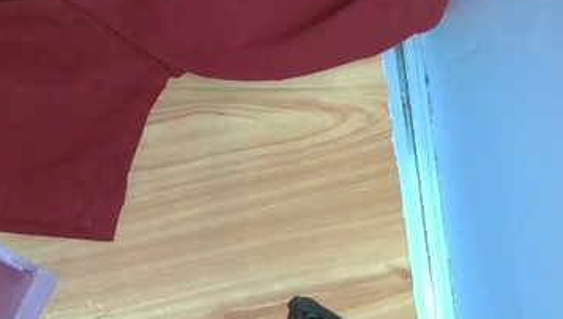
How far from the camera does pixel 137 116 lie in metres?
0.37

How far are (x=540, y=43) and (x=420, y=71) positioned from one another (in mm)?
89

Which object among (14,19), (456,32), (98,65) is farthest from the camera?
(456,32)

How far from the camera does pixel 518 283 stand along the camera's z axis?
0.53 metres

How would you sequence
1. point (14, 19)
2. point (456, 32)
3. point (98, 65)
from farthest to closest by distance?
point (456, 32) → point (98, 65) → point (14, 19)

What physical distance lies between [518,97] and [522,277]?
12.8 centimetres

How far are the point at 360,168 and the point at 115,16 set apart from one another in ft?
0.64

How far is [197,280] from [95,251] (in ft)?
0.22

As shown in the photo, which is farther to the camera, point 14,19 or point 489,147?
point 489,147

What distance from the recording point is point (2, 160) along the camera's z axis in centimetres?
31.9

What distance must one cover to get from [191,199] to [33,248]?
0.10m

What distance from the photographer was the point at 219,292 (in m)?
0.40

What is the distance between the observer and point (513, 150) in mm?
524

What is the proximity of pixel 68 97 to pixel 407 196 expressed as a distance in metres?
0.25

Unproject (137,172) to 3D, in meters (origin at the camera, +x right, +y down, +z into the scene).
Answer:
(-0.080, 0.007, 0.375)

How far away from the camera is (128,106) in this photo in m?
0.37

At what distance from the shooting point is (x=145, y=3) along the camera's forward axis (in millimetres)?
360

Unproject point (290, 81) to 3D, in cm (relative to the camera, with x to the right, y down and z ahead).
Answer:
(0.3, -4.8, 44.0)

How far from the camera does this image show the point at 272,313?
1.378 feet

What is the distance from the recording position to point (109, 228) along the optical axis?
358 millimetres

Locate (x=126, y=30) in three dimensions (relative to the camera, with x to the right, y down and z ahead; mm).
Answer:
(-81, -68, 355)

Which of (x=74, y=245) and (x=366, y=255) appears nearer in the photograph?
(x=74, y=245)

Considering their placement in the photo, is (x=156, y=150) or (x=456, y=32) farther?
(x=456, y=32)
